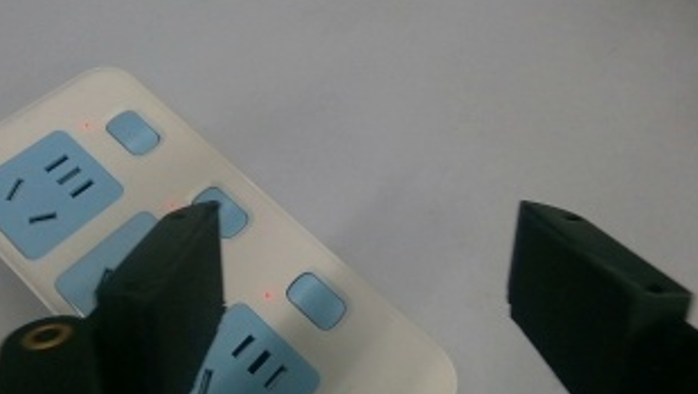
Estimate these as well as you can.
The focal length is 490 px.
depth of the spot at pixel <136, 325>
65 millimeters

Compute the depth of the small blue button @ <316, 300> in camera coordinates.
154 millimeters

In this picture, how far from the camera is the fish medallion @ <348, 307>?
Fish medallion not visible

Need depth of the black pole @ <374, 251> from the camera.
Not in frame

